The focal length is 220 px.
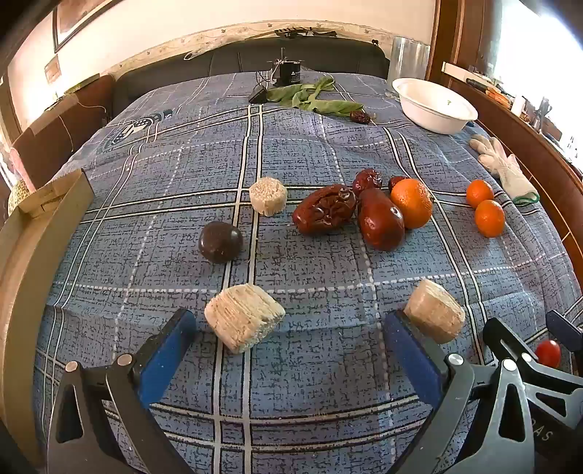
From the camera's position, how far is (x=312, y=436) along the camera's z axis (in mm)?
76

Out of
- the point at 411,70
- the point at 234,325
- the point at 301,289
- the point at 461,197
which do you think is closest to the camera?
the point at 234,325

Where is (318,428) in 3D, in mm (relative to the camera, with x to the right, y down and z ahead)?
(13, 85, 78)

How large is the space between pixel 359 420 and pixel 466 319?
9.2 cm

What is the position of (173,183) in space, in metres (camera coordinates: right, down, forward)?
(-0.108, -0.057, 0.182)

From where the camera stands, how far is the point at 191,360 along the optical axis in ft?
0.319

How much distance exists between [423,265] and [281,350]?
10.5cm

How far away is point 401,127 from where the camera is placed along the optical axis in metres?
0.251

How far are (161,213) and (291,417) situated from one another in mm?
168

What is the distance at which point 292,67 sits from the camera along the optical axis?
0.340m

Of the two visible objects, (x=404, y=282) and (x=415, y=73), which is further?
(x=415, y=73)

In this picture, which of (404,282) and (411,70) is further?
(411,70)

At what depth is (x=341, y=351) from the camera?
102 mm

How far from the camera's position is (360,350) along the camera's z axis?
10.2cm

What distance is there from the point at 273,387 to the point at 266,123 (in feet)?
0.852

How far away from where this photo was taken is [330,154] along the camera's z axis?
0.198 m

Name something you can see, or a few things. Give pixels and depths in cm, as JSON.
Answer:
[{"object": "blue plaid cloth", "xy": [321, 383], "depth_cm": 9.2}, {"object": "dark round fruit", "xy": [220, 241], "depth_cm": 12.5}]

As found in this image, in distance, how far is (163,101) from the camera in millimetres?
374
